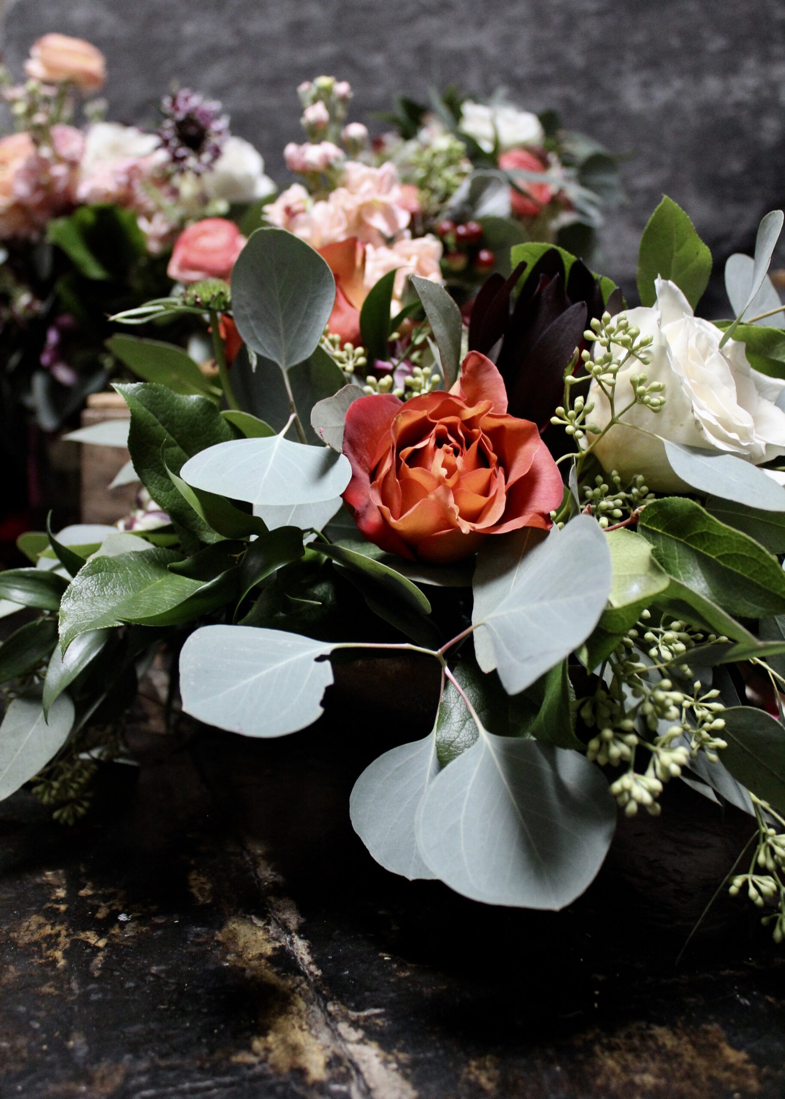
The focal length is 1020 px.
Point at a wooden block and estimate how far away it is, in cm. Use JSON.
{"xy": [104, 466], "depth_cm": 54.9}
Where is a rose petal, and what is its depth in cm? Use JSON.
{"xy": [361, 459], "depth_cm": 31.4}
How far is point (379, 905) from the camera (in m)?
0.32
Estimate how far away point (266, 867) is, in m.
0.34
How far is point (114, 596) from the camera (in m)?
0.31
